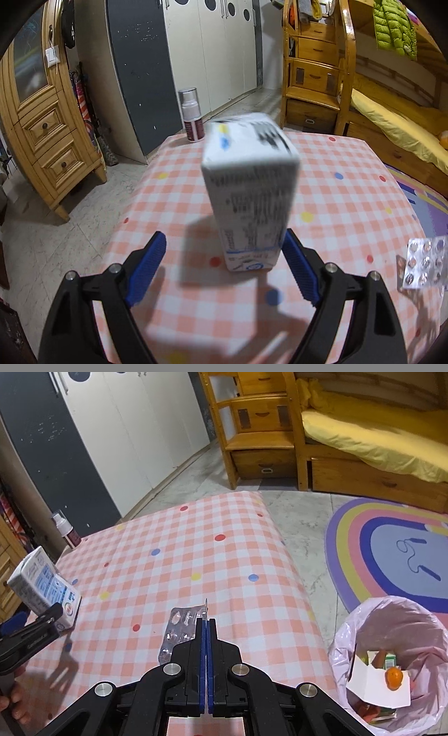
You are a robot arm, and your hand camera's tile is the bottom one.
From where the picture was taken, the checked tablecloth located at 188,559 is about 11.4 in away.
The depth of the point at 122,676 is 7.0 in.
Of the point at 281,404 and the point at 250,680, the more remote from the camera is the point at 281,404.
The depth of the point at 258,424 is 51.7 in.
